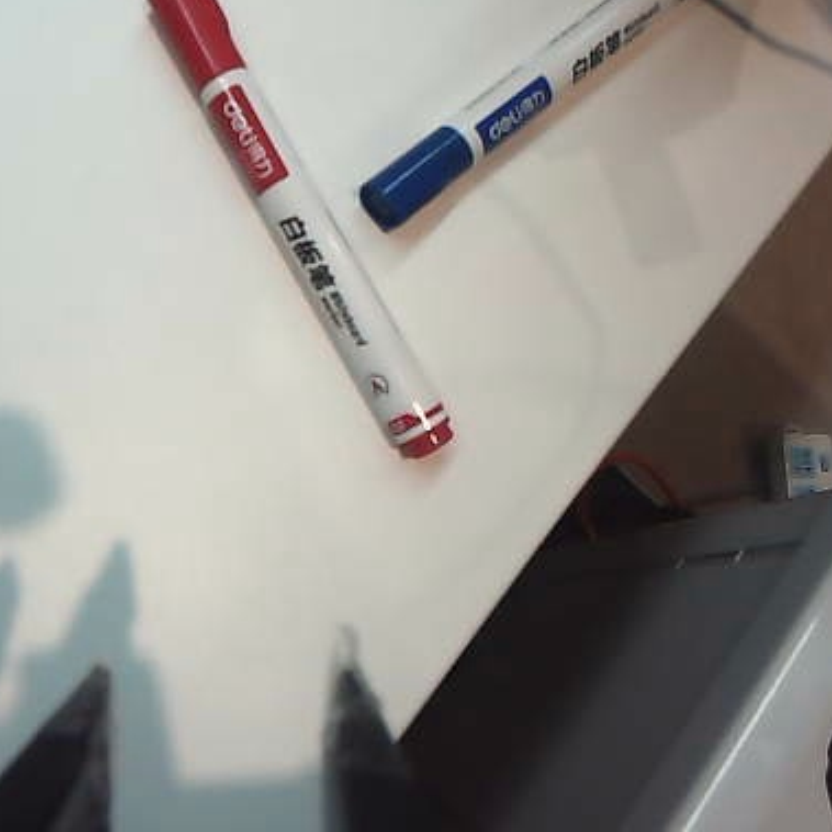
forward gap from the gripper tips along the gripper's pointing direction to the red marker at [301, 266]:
16.9 cm
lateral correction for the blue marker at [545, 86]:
right: 7.2 cm
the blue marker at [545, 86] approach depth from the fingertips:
21.7 cm
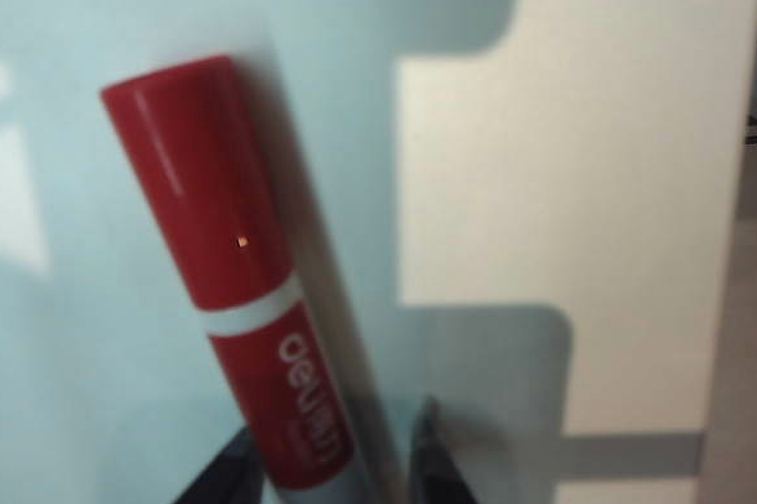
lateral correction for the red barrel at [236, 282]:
left: 1.1 cm
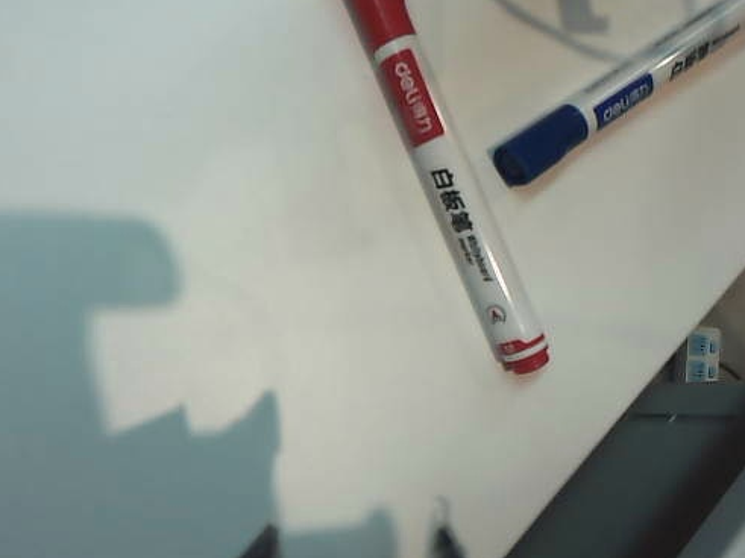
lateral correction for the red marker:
right: 1.4 cm
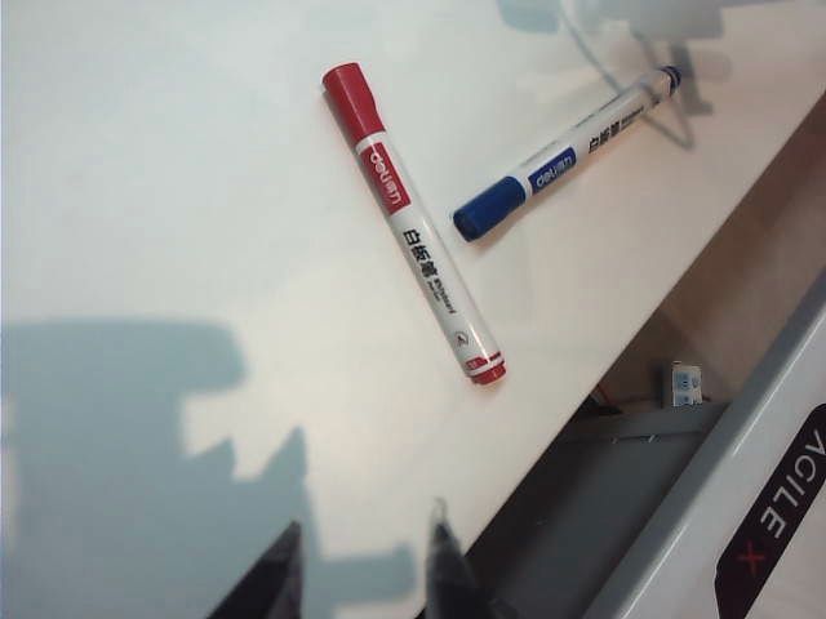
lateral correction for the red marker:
right: 0.3 cm
